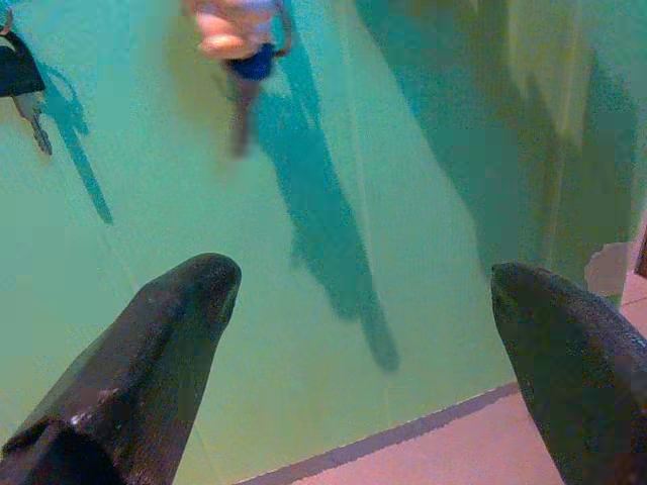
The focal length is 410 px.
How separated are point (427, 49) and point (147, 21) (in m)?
0.12

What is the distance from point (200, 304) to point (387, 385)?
243 mm

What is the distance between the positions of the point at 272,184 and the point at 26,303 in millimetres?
131

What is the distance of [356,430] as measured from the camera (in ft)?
1.02

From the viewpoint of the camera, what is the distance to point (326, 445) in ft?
1.01

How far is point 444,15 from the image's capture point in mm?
189

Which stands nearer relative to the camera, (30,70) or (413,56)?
(30,70)

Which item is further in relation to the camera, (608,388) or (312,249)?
(312,249)

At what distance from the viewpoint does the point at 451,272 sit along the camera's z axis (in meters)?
0.26

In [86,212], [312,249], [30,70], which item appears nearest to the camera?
[30,70]

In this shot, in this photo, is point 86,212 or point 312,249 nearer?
point 86,212

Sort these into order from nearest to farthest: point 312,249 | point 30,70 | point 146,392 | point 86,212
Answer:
point 146,392 → point 30,70 → point 86,212 → point 312,249

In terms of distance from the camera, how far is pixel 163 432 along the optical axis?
6.6 cm

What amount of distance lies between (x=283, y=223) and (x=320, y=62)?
0.08m

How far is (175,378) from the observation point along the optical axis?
0.07 m

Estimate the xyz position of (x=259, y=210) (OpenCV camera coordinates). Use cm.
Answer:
(-3.4, -1.6, 20.8)

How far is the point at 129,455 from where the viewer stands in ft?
0.19

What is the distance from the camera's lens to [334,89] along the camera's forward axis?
7.54 inches

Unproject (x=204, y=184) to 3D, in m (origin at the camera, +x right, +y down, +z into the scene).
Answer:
(-0.058, -0.027, 0.195)

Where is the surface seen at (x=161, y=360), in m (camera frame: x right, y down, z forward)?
(-0.026, 0.018, 0.063)

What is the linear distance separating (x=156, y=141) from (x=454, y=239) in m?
0.17

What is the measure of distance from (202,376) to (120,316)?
2.2 cm

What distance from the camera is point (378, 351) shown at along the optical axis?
27.5cm
